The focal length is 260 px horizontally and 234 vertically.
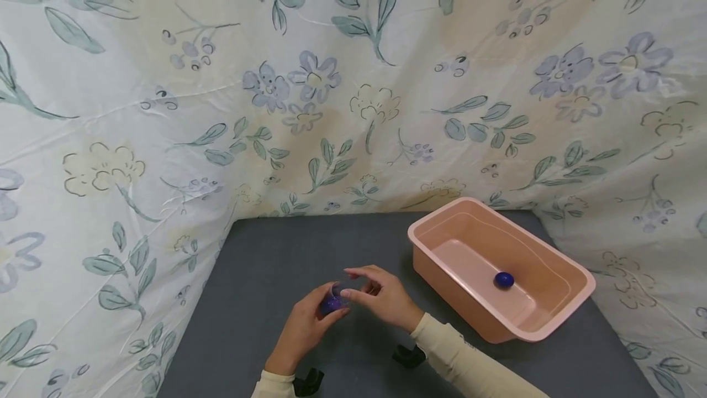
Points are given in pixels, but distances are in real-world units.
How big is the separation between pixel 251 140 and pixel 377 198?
0.405 metres

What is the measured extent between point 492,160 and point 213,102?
672mm

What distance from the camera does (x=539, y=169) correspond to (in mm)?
703

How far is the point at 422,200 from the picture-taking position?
80.1 cm

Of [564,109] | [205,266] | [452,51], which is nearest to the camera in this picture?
[452,51]

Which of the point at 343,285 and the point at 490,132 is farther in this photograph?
the point at 490,132

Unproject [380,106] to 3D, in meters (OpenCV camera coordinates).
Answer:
(0.060, -0.214, 0.539)

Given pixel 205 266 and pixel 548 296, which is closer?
pixel 548 296

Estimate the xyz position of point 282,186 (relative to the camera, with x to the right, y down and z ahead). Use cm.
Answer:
(-20.4, -4.3, 76.8)

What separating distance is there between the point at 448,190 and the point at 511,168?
174mm

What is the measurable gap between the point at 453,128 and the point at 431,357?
51.3cm

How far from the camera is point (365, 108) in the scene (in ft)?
1.806

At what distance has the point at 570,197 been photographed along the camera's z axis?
677mm

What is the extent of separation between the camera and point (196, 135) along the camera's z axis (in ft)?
1.730

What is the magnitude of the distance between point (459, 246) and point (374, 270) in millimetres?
392

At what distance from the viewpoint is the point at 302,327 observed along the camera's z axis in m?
0.440

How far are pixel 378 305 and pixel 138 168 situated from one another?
1.688ft

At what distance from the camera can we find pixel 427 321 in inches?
16.37

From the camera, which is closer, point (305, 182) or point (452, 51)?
point (452, 51)

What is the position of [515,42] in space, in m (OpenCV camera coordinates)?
(0.294, -0.311, 0.465)

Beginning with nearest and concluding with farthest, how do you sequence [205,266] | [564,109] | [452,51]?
[452,51], [564,109], [205,266]

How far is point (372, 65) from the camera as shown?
49.0 cm

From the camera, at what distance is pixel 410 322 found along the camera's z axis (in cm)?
41.7
